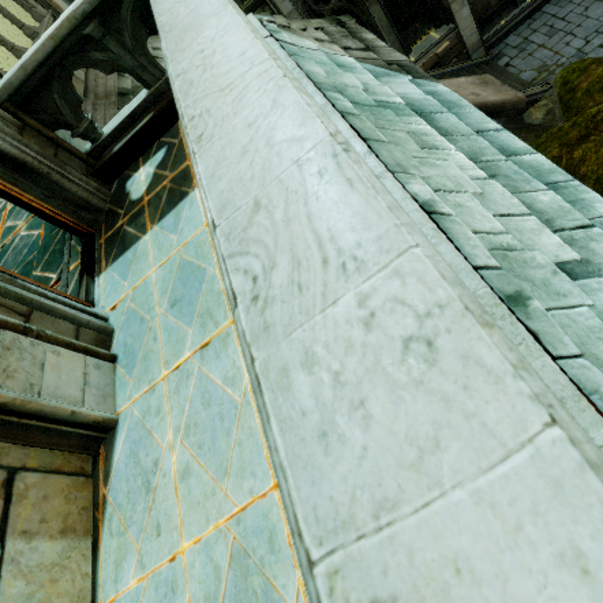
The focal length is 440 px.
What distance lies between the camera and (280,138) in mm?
970

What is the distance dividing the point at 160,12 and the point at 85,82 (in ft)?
17.9

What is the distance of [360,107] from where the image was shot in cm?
334

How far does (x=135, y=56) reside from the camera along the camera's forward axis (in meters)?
4.24

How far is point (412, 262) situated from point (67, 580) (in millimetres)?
2730

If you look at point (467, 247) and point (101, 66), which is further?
point (101, 66)

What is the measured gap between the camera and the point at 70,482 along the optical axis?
9.24 feet

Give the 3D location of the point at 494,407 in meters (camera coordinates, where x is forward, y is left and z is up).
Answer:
(0.50, -0.22, -0.12)

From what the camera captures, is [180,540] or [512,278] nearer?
[512,278]

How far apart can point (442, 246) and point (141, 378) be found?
220cm

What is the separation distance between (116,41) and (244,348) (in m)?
4.57

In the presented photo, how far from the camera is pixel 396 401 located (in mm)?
569

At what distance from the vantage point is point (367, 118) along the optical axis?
319cm

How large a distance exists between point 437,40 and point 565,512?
22322 millimetres

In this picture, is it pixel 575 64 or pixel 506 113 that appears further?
pixel 575 64

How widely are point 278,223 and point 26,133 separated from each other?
15.3ft

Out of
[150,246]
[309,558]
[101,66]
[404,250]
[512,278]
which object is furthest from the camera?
[101,66]

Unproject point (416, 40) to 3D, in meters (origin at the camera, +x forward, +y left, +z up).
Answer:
(18.93, -5.47, 12.38)

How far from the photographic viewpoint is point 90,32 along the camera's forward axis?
3.97 m

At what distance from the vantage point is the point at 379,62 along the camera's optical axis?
4565 millimetres

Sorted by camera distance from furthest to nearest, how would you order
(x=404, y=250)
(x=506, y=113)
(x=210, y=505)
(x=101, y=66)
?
(x=506, y=113), (x=101, y=66), (x=210, y=505), (x=404, y=250)

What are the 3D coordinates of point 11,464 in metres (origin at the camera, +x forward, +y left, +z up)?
(2.62, 1.55, -0.86)

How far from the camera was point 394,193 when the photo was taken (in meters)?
2.34
